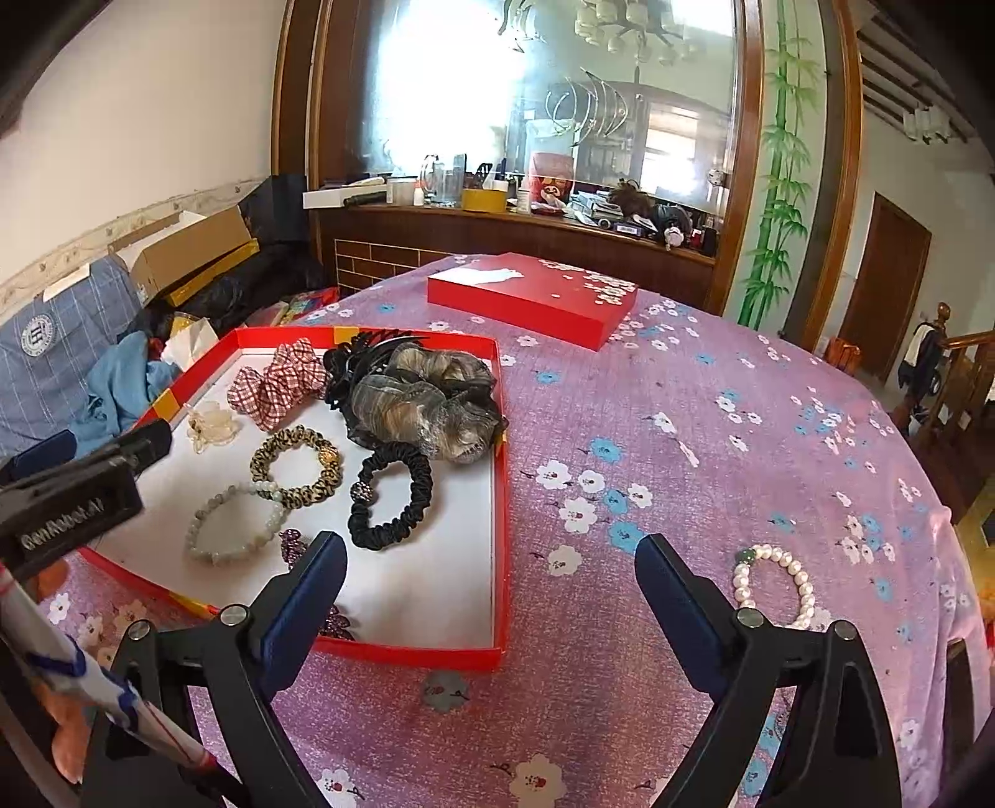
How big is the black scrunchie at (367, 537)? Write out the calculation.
Real span ≈ 5.7 cm
Opposite edges: (368, 548), (413, 445)
Apparent span = √((413 - 368)² + (548 - 445)²) = 112 px
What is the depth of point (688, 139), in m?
0.615
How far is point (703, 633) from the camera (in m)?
0.064
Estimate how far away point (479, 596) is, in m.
0.170
